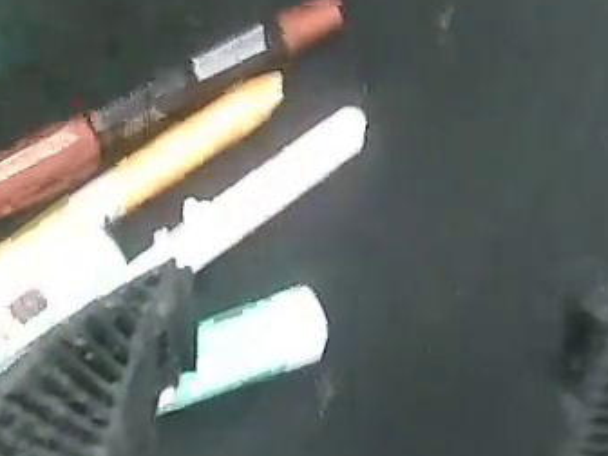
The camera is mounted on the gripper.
- How far does the spot at (420, 176) lie from the point of view of this shot, in cm?
- Approximately 29.2cm.
- Out of the spot at (518, 279) and the spot at (15, 292), which is closer in?
- That would be the spot at (15, 292).
- How far off is the spot at (424, 254) from whoever took this picture, in cm?
- Its depth is about 28.6cm.
- Is the spot at (446, 180) less than 40cm away from where the picture was taken? Return a boolean.
- true
